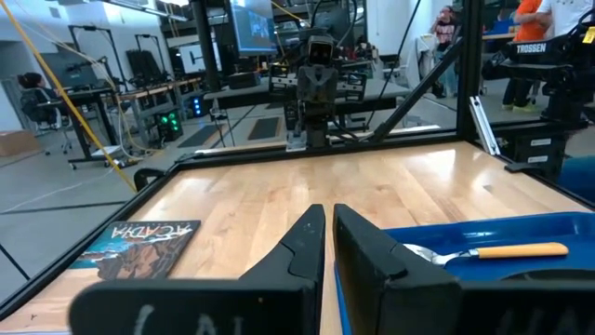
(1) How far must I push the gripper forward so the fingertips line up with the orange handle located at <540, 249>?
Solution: 7.6 inches
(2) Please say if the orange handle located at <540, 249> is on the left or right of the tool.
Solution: right
